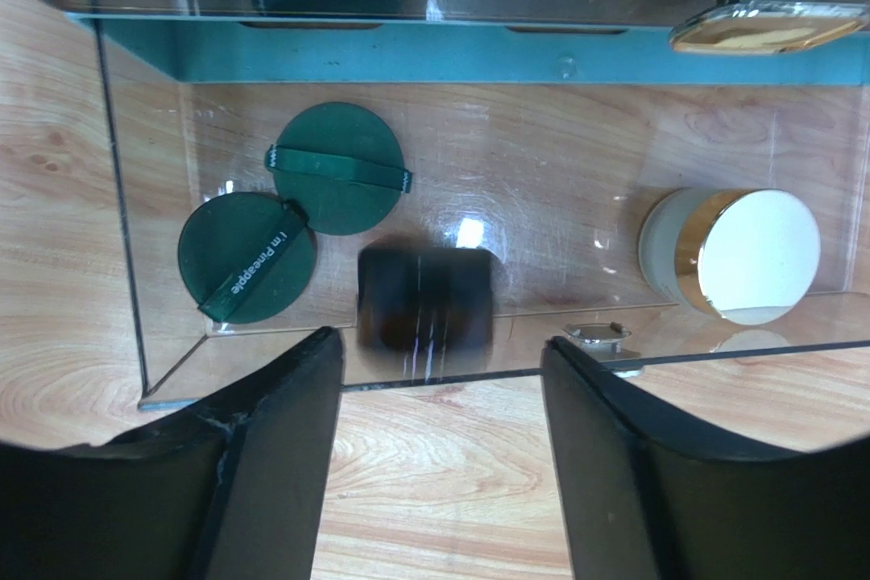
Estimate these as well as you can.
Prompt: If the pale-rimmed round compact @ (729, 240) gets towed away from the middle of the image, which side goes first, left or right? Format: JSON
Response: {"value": "right"}

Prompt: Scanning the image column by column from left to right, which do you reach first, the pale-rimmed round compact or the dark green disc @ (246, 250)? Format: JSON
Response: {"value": "the dark green disc"}

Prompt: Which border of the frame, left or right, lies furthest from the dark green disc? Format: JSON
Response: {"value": "right"}

